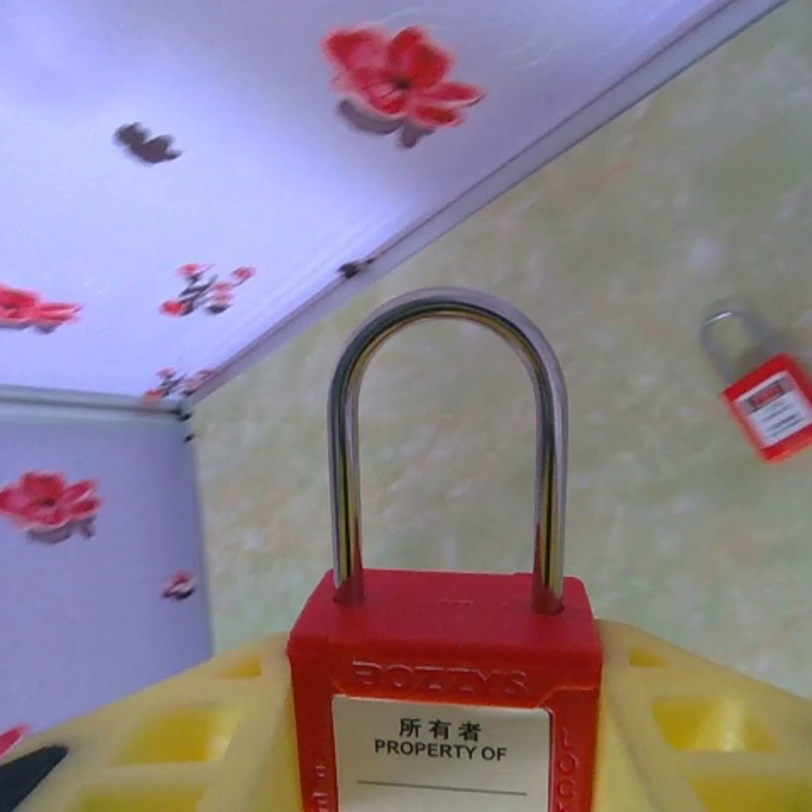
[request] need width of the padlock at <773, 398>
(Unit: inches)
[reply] approximately 1.5 inches
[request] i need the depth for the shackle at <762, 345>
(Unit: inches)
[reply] approximately 14.5 inches
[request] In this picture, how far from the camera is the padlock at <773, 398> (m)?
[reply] approximately 0.342 metres
